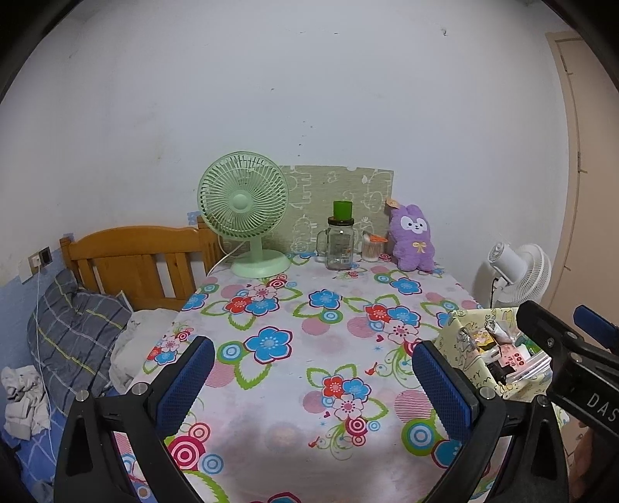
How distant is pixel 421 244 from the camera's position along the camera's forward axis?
65.1 cm

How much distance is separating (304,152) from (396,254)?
0.418 meters

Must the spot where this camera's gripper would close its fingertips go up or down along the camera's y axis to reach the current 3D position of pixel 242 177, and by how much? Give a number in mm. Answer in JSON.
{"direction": "up", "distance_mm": 237}

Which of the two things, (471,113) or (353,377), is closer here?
(353,377)

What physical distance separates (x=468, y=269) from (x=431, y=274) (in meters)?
0.350

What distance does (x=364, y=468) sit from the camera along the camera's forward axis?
0.193m

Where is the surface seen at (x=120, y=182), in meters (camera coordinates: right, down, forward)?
(-0.741, -0.340, 0.652)

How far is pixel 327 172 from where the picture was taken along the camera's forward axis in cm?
69.5

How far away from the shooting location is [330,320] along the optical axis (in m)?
0.459

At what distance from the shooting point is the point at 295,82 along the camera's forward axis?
1.851 feet

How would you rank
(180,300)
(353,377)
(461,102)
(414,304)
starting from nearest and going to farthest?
(353,377) < (414,304) < (461,102) < (180,300)

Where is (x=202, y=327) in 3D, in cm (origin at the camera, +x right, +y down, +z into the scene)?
(-21.5, 11.1, 42.5)

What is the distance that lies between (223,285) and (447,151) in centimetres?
82.9

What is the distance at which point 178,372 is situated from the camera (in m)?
0.076

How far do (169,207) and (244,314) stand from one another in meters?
0.535

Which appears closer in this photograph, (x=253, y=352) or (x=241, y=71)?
(x=253, y=352)

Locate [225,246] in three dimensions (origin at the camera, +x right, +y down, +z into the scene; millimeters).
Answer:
(-297, -83, 781)

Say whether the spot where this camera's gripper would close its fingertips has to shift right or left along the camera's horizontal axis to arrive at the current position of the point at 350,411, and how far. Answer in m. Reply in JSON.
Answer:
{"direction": "right", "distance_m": 0.050}

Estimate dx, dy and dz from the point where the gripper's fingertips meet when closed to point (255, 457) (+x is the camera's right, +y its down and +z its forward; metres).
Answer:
(-0.064, 0.180, 0.075)

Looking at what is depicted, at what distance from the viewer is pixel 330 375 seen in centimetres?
33.2

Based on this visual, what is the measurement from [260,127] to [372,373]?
28.01 inches

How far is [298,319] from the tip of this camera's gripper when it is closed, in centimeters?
33.9

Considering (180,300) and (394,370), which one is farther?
(180,300)

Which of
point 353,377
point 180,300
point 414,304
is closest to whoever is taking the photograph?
point 353,377

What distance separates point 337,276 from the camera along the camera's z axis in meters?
0.636

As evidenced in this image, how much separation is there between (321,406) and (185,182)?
29.93 inches

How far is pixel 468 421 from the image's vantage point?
5.4cm
